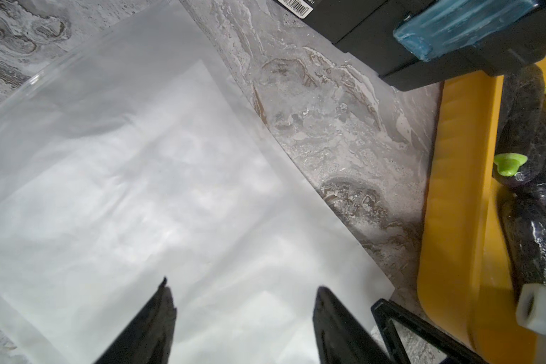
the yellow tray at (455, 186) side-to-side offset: right by 226 mm
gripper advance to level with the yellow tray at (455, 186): 157 mm
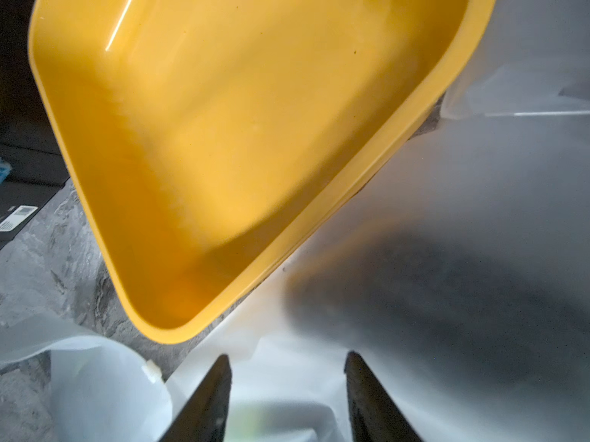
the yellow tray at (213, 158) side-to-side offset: left by 69 mm
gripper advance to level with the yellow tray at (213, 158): 159 mm
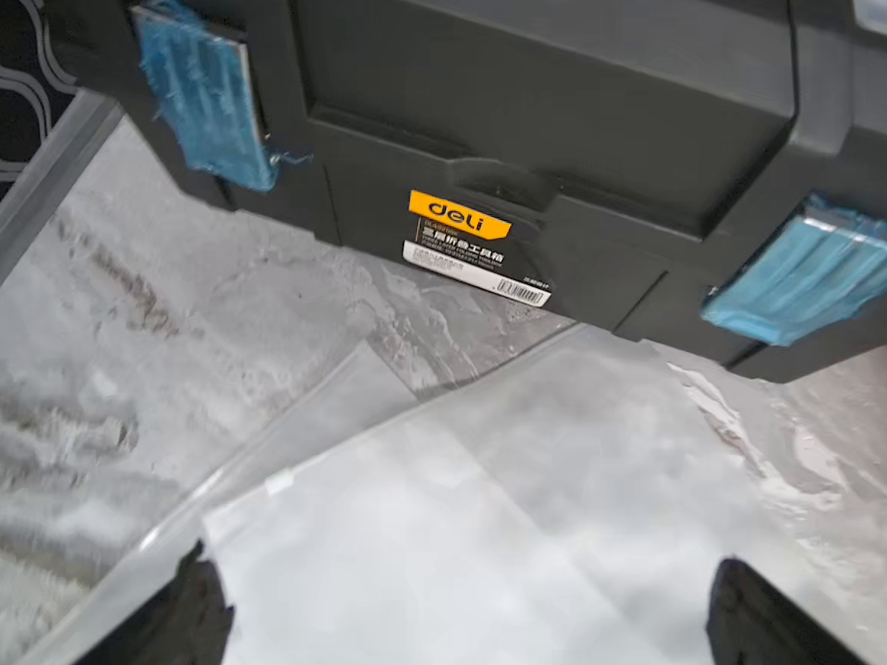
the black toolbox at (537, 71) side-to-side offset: right by 23 mm
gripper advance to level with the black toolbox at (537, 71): 116 mm
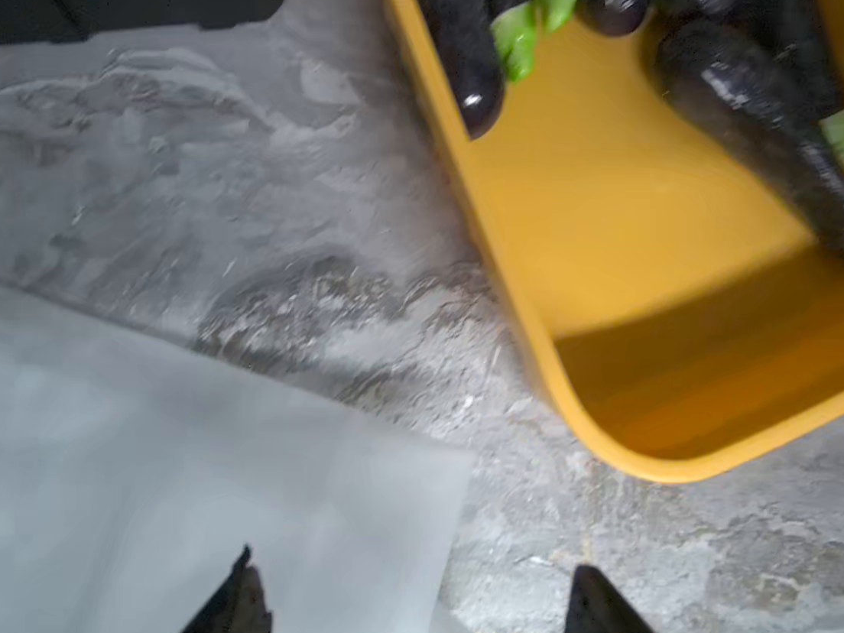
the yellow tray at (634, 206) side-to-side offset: right by 116 mm
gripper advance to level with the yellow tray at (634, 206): 206 mm
